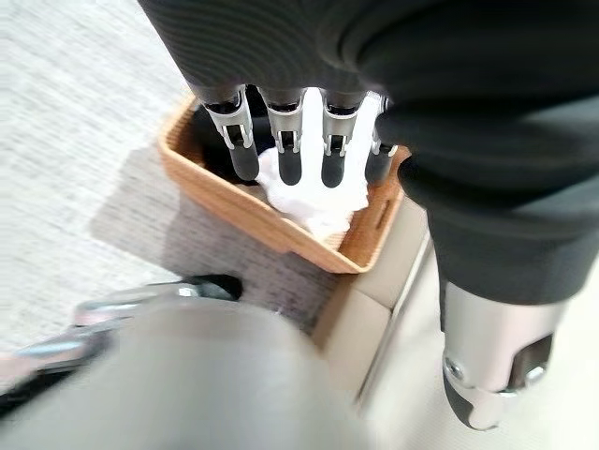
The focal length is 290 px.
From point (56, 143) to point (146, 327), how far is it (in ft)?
1.824

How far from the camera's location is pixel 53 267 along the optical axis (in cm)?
50.8

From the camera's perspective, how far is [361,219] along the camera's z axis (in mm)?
556

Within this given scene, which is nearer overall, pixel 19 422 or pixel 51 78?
pixel 19 422

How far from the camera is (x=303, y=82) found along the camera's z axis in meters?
0.081

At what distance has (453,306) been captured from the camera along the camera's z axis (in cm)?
7.4

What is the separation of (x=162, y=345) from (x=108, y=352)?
0.031 m

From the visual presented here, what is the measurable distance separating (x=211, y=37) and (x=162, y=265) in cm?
56.3

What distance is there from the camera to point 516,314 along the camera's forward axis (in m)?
0.062

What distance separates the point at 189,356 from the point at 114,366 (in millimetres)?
36

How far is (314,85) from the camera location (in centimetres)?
8.2

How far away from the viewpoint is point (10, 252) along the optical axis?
19.31 inches

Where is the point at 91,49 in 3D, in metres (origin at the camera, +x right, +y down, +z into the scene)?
(-0.421, -0.377, 0.573)

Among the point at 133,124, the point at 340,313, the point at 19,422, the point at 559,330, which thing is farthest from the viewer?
the point at 133,124

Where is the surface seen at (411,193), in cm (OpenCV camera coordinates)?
(2.4, -1.1, 6.7)

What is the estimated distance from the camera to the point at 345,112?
13.5 cm

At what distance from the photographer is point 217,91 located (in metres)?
0.099

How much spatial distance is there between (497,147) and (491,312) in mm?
39

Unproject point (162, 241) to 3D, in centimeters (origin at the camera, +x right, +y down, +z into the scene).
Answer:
(-27.8, 0.1, 56.9)

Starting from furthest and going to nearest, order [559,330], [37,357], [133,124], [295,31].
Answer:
1. [133,124]
2. [559,330]
3. [37,357]
4. [295,31]

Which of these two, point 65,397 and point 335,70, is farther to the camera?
point 65,397

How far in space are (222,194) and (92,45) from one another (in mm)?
464

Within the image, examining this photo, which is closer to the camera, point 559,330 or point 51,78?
point 559,330
